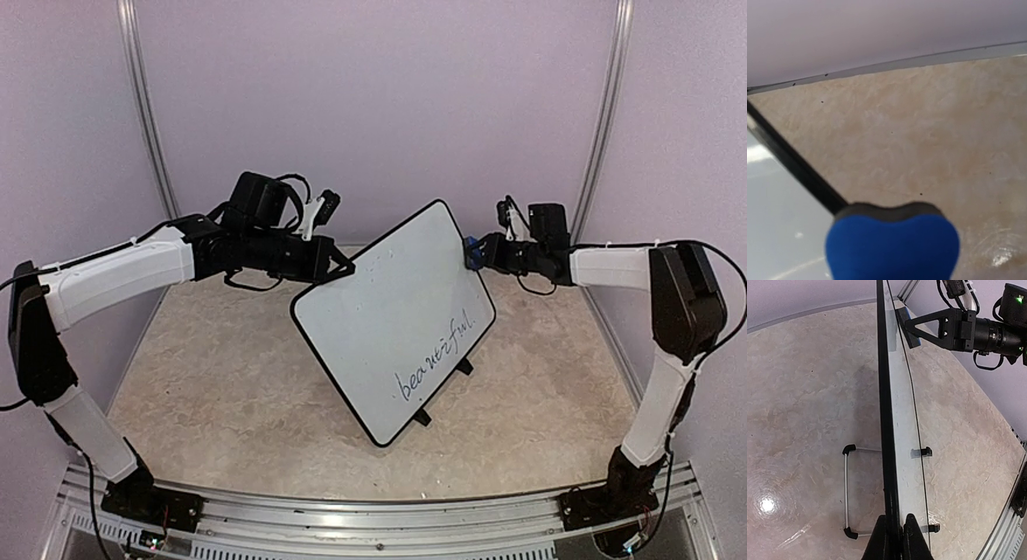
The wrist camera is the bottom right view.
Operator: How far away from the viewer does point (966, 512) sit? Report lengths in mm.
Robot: 394 mm
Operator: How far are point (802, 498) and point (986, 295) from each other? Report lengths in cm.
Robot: 71.5 cm
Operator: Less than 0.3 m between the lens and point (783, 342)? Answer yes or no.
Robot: no
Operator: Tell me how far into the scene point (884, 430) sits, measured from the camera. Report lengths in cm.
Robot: 9.2 cm
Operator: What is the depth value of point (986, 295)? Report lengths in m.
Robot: 0.511 m
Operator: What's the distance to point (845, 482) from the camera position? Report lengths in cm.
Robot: 32.6 cm
